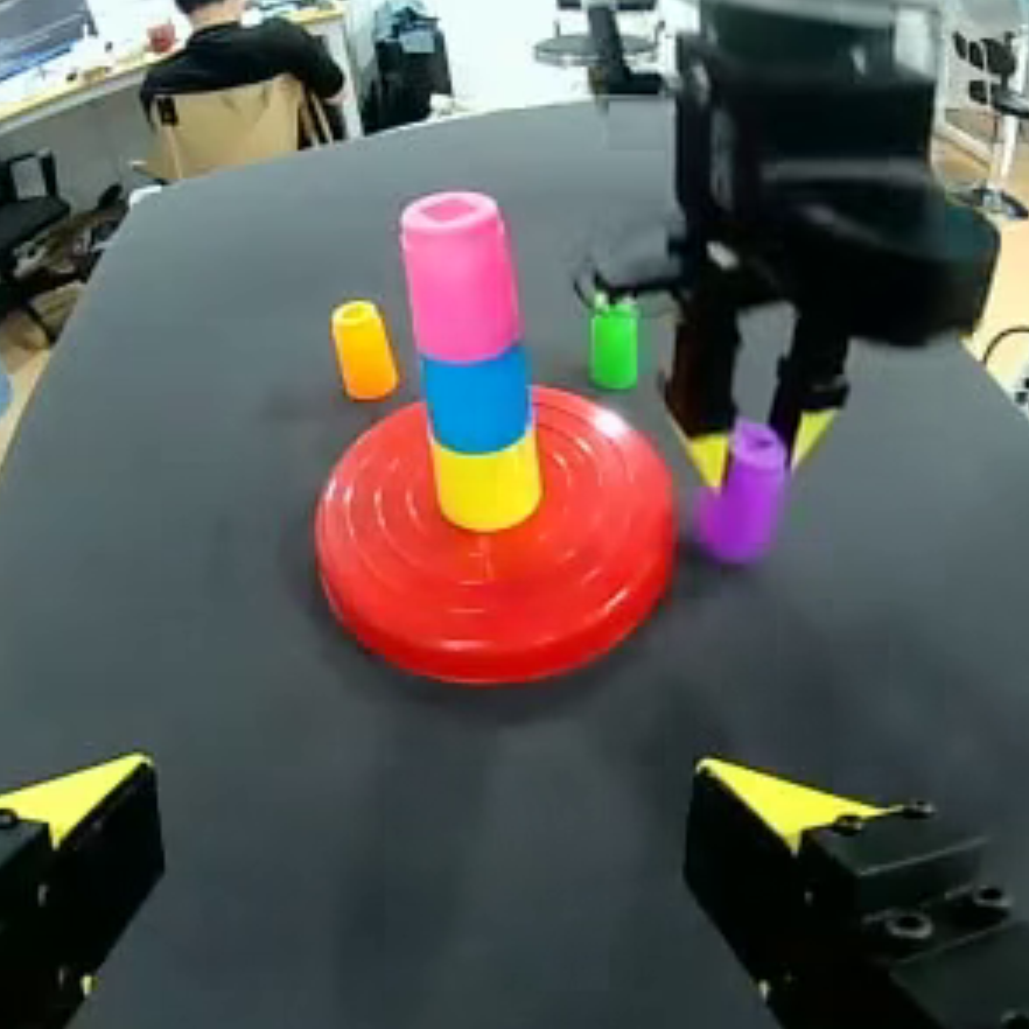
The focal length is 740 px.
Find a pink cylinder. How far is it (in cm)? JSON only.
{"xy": [460, 267], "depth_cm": 24.3}
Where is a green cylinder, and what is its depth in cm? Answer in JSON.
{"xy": [614, 330], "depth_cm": 39.8}
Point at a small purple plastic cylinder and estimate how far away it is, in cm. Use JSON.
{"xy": [740, 519], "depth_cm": 30.4}
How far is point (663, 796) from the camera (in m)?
0.253
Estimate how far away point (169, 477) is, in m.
0.433
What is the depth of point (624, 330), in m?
0.396
